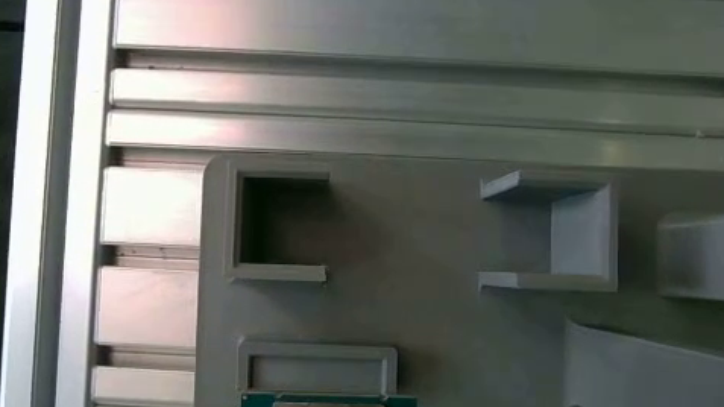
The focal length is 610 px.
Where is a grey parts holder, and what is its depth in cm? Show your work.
Position in the image: (712, 255)
Edge pixels: (718, 214), (718, 299)
Apparent span = 299 - 214 = 85 px
Physical span: about 2.9 cm
Distance = focal length * physical span / apparent span = 610 * 2.9 / 85 = 20.8 cm
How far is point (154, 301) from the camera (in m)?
0.24
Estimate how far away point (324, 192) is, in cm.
23.3
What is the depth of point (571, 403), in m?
0.23
